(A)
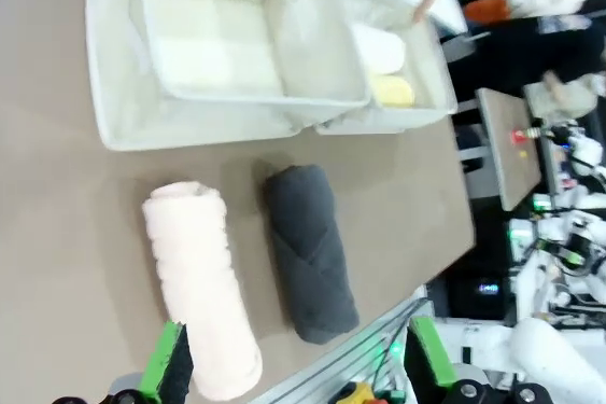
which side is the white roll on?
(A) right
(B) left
B
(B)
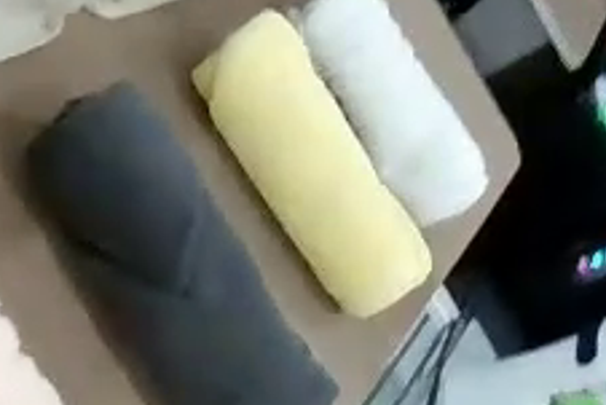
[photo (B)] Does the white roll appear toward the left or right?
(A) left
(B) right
B
